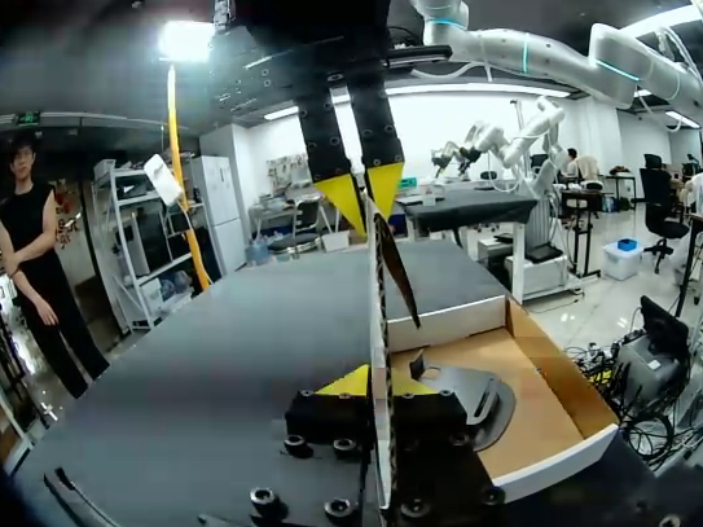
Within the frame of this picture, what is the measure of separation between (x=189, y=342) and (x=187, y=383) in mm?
131

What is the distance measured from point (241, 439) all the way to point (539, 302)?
1.98 metres

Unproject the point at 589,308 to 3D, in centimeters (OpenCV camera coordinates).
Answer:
(159.1, 30.4, 130.5)

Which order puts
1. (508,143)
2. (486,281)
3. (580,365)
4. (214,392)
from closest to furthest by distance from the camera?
(214,392) < (486,281) < (580,365) < (508,143)

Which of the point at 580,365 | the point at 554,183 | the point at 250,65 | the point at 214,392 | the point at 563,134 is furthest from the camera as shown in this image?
the point at 563,134

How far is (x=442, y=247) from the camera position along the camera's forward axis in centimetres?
63.0

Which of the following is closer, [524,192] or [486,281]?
[486,281]

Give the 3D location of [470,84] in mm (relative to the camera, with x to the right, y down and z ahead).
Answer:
(2112, -3351, 3931)

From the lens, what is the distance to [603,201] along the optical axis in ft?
12.24

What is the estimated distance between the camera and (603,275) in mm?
1608

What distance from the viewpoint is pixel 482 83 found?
12.671 ft

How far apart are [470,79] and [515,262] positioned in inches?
170.14

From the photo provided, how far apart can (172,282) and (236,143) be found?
288.7 centimetres

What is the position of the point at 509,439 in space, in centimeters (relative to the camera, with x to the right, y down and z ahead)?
(10.1, 11.8, 13.1)

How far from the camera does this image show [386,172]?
14.7 cm

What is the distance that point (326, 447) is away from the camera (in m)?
0.06

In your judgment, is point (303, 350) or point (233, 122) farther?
point (233, 122)

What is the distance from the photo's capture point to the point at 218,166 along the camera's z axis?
3947 mm

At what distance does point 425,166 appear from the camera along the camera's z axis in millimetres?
4616

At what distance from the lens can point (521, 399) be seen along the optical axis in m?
0.16

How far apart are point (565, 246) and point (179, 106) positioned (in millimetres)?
5469

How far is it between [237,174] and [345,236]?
7.487ft
